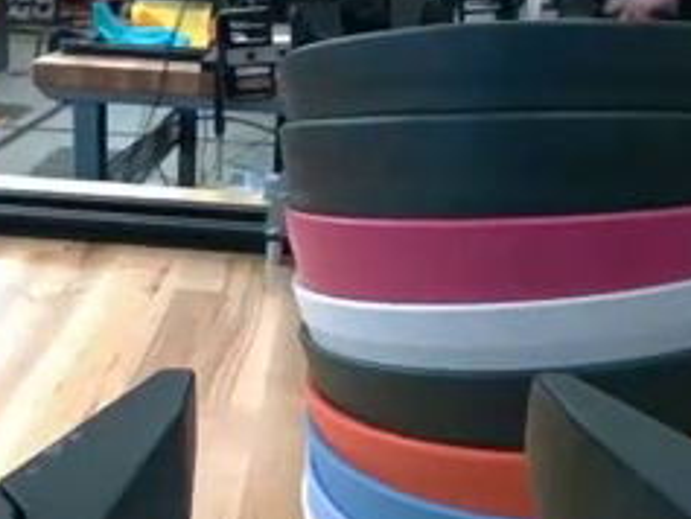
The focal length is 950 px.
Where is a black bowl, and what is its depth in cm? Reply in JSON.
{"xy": [491, 68], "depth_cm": 21.7}
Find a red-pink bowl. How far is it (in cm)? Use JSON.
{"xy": [555, 258], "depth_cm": 21.6}
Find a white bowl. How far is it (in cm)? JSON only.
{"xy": [555, 333], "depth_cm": 21.8}
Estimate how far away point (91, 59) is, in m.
1.867
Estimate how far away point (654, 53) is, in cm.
21.1
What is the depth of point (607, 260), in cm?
21.4
